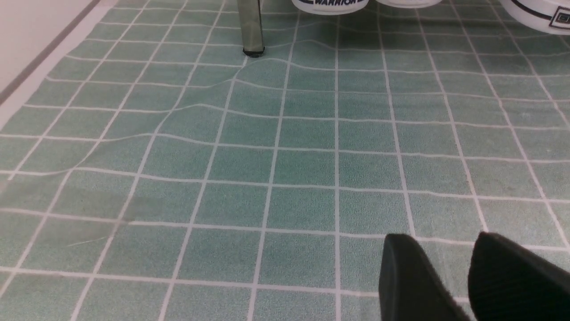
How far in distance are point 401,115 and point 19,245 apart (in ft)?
0.94

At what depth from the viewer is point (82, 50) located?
0.40 metres

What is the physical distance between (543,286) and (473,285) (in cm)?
2.5

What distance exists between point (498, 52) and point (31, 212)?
0.43m

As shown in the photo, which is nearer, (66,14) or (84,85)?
(84,85)

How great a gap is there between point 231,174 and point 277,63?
152 mm

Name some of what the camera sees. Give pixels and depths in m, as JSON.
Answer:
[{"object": "floor", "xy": [267, 156], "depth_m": 0.298}]

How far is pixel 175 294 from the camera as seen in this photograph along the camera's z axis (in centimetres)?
21.9

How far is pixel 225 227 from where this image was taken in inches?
9.89

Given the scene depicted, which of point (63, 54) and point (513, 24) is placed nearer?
point (63, 54)

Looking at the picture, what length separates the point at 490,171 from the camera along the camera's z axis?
0.953 ft

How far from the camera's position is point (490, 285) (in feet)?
0.35

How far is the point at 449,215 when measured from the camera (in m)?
0.26

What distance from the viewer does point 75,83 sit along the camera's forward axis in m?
0.36

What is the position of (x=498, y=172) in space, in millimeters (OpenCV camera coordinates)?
(151, 5, 289)

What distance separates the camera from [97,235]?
246 millimetres

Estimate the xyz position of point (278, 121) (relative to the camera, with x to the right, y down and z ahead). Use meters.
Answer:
(-0.007, -0.036, 0.328)
